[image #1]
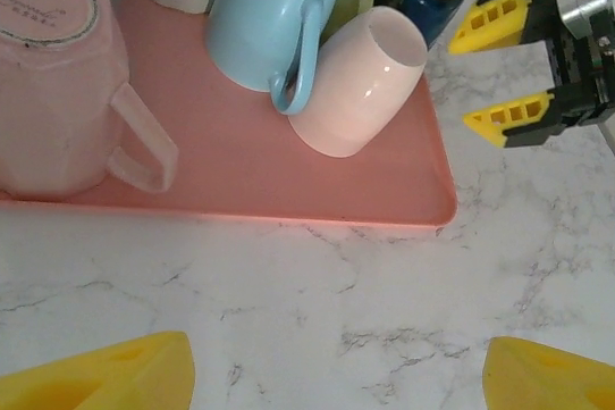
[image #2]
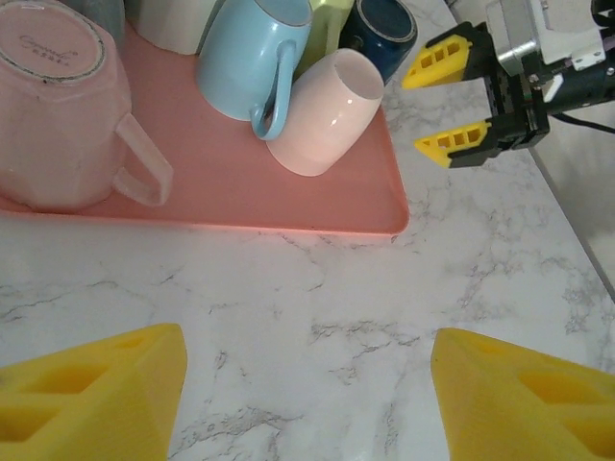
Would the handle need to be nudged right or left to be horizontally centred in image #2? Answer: right
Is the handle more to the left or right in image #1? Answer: left
